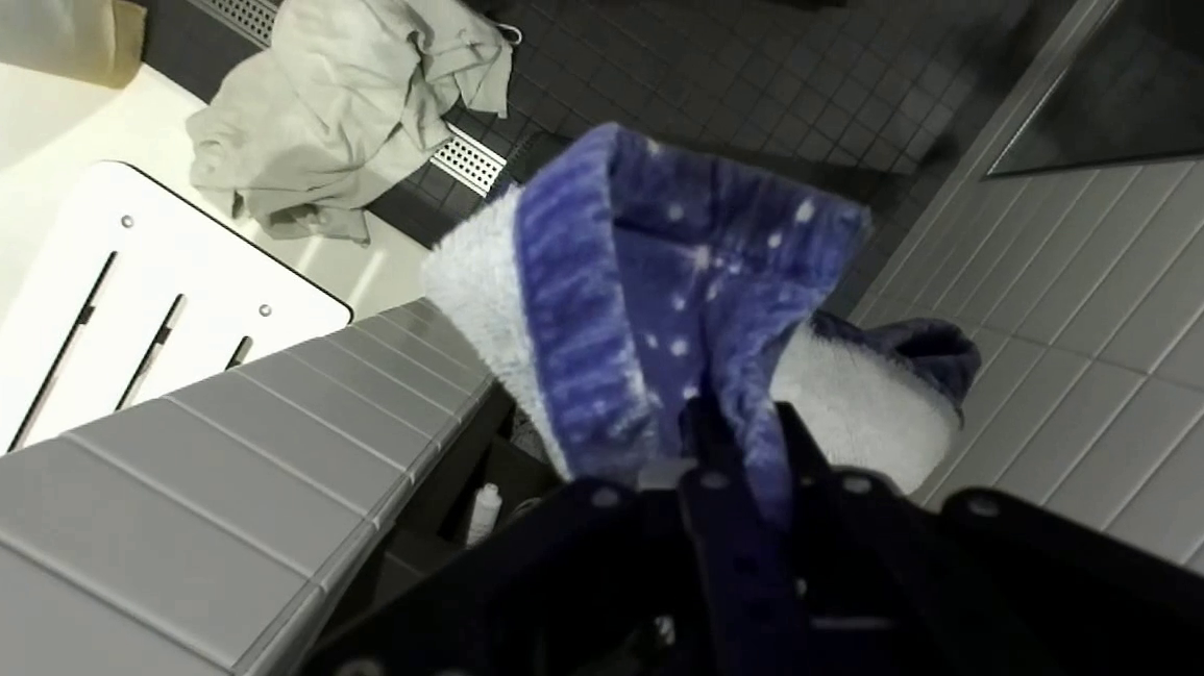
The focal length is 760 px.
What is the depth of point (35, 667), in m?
0.25
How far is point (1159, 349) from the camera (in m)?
0.64
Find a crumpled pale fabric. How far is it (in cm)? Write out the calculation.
Pixel: (332, 114)
Opposite edges: (268, 41), (421, 166)
Apparent size = sqrt((421 - 268)**2 + (166 - 41)**2) = 198 px
Real size ~ 33.2 cm
Depth = focal length * real size / apparent size = 760 * 33.2 / 198 = 127.4 cm
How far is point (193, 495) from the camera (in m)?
0.36
